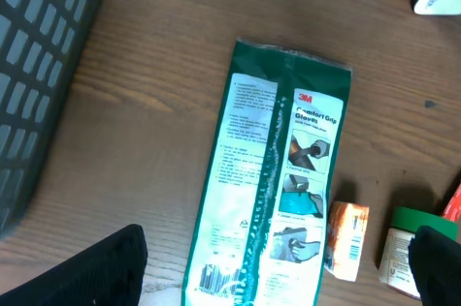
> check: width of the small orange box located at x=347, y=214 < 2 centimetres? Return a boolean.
false
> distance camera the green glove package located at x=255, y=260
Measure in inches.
12.2 inches
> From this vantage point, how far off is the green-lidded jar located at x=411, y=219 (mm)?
347 millimetres
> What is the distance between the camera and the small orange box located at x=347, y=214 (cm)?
32.3 centimetres
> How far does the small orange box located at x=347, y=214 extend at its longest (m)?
0.075 metres
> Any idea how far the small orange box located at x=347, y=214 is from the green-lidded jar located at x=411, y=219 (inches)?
3.2 inches
